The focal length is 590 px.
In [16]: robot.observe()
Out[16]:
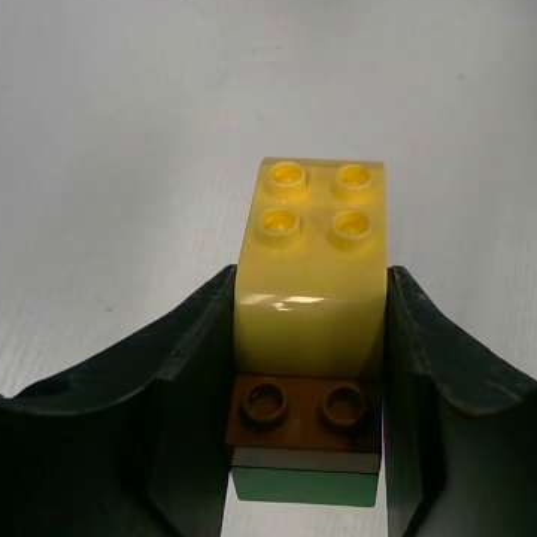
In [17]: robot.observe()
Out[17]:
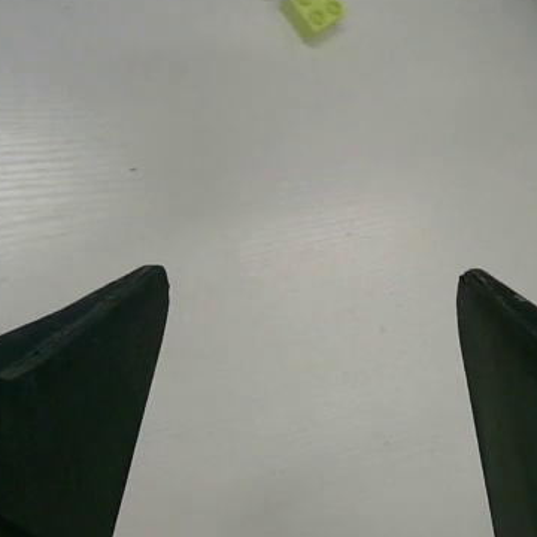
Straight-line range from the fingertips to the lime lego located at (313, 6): 0.29 m.
